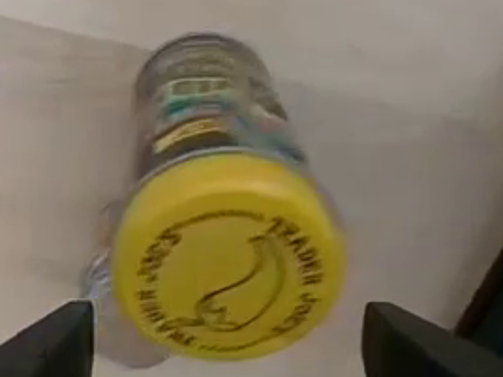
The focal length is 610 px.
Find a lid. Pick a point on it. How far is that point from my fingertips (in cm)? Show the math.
Where the fingertips would meet: at (228, 321), depth ≈ 10.9 cm
Lid: at (228, 242), depth ≈ 11.9 cm
Ahead = object depth - fingertip depth = 11.9 - 10.9 = 1.0 cm
Right of the fingertips ≈ 0.1 cm
Down from the fingertips ≈ -1.4 cm
Distance = √(ahead² + right² + down²) = √(1.0² + 0.1² + (-1.4)²) = 1.7 cm
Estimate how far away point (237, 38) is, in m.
0.204
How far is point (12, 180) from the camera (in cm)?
23.1
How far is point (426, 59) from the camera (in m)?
0.207
